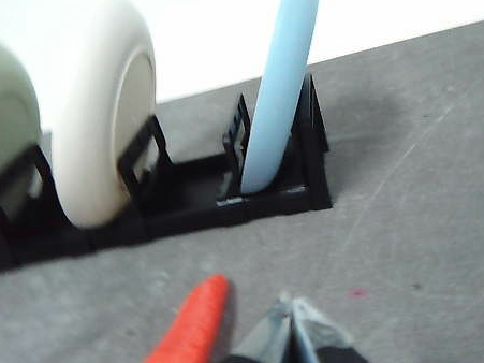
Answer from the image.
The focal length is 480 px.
1. What lateral and vertical jog brings the TCP onto the line toward the carrot @ (178, 362), in cm? Number only. Use signs: + is left and up.
[+6, -9]
2. If the end effector travels 14 centimetres straight along where it's pointed, does it stop short of the carrot @ (178, 362)? (yes/no)
No
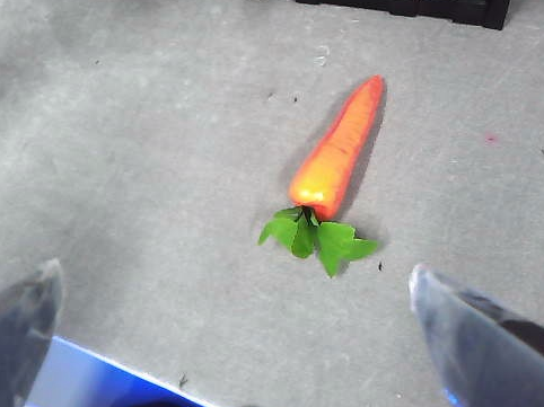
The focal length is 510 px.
3. If the end effector travels 30 centimetres straight along where it's pointed, does it stop short of the carrot @ (318, 185)? (yes/no)
No
